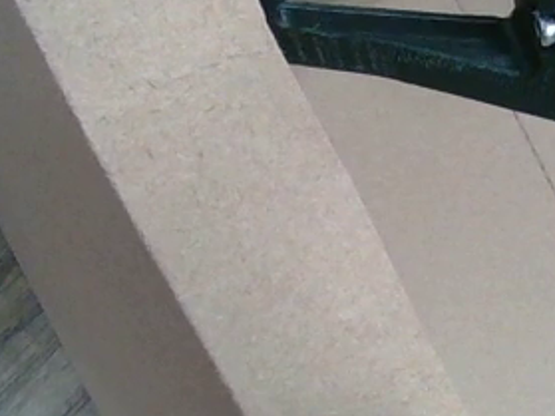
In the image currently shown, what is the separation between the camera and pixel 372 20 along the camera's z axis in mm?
148

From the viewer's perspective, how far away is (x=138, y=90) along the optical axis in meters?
0.090

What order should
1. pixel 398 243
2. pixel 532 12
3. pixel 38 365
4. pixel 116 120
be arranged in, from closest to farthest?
pixel 116 120 → pixel 532 12 → pixel 38 365 → pixel 398 243

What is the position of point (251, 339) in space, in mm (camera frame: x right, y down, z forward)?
(-3, 15, 88)

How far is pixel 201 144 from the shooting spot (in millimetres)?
91

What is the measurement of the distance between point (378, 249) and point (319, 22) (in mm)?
65

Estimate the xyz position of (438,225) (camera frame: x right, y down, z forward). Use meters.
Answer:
(0.050, 0.006, 0.240)

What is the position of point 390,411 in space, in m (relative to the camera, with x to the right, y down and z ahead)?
(0.014, 0.024, 0.092)

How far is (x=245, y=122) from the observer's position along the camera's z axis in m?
0.093

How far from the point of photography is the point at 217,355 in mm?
87

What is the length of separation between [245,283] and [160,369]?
29mm

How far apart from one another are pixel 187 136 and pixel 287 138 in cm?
1.2

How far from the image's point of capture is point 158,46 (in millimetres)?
92

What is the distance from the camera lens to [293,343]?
90 millimetres

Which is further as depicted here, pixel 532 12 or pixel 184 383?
pixel 532 12

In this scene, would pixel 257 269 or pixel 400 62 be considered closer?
pixel 257 269

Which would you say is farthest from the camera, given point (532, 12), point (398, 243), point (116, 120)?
point (398, 243)

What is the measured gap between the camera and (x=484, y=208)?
24.6 centimetres

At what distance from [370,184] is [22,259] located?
10.1 cm

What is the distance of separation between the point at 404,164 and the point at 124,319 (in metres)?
0.140

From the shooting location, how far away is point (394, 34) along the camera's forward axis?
14.6 centimetres

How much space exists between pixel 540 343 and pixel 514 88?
128 millimetres

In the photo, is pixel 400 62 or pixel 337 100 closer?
pixel 400 62
